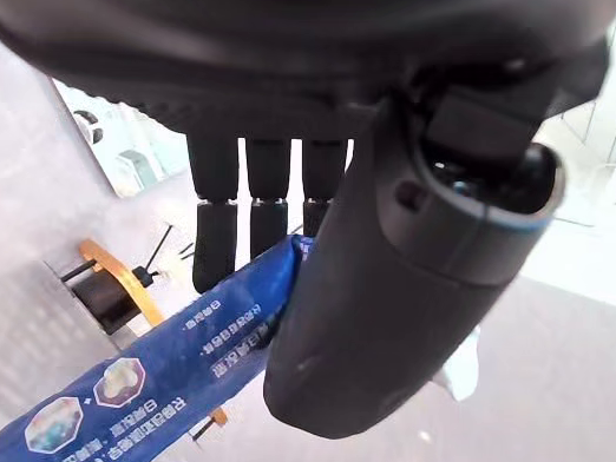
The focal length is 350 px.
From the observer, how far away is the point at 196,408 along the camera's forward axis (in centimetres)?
9.7

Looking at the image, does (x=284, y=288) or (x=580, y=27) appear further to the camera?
(x=284, y=288)

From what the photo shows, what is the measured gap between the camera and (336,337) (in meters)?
0.07

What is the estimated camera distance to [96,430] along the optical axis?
0.09m

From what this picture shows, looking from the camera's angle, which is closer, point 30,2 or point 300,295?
point 30,2

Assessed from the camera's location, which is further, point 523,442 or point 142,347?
point 523,442

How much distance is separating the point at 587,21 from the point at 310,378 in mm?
72

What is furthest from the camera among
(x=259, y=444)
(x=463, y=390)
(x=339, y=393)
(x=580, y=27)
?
(x=259, y=444)

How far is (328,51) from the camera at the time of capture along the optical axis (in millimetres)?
49

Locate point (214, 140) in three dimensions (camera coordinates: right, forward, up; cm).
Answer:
(-2.9, 11.3, 2.8)

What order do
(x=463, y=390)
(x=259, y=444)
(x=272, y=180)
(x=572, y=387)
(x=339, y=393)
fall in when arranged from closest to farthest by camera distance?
(x=339, y=393) < (x=463, y=390) < (x=272, y=180) < (x=259, y=444) < (x=572, y=387)

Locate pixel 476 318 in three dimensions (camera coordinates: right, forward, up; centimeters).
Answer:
(2.8, 6.0, -1.5)

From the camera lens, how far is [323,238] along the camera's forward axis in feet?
0.22

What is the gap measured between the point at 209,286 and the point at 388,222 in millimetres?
101

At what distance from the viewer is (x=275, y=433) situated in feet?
2.35

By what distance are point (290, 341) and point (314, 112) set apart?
49 mm

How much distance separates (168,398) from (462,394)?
8.1cm

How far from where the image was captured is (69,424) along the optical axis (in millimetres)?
89

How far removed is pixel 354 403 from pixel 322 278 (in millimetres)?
28

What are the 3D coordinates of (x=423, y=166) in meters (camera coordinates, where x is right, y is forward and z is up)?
(0.017, 0.053, 0.009)

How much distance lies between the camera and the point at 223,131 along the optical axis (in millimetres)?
98

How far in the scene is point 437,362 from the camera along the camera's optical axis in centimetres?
6.5
